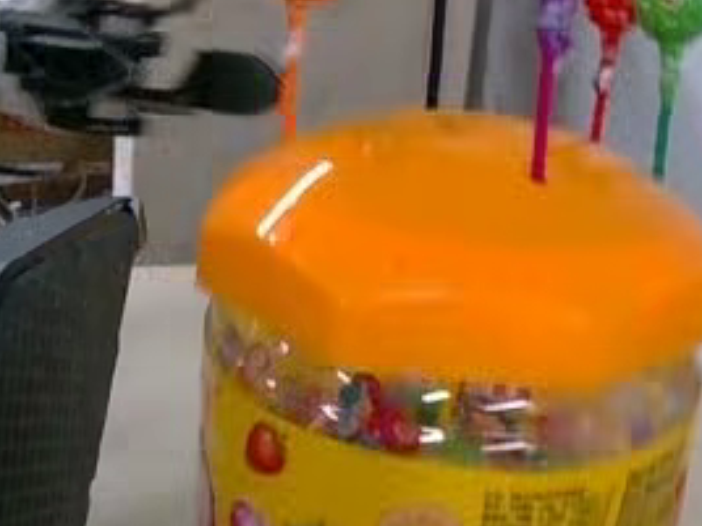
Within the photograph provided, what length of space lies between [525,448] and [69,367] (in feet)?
0.573

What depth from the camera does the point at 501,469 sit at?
24.7 centimetres

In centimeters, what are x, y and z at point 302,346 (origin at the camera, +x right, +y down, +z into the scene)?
(-1.1, 1.9, 24.4)

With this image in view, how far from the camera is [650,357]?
0.831 ft

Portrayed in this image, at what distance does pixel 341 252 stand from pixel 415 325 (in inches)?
0.94

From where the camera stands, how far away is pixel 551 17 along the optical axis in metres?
0.252

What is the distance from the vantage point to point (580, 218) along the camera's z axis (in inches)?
9.88

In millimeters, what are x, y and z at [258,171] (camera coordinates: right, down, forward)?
(-24, -24, 272)

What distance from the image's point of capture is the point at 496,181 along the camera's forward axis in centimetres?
25.4

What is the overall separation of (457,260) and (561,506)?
68 mm

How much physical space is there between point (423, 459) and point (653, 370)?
6.3 cm

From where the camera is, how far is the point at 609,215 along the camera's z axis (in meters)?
0.257

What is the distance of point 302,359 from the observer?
0.247 m

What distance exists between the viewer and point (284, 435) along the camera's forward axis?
0.826 ft

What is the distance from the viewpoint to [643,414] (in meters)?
0.257

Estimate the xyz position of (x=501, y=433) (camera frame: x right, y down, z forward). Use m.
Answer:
(0.036, 0.040, 0.244)
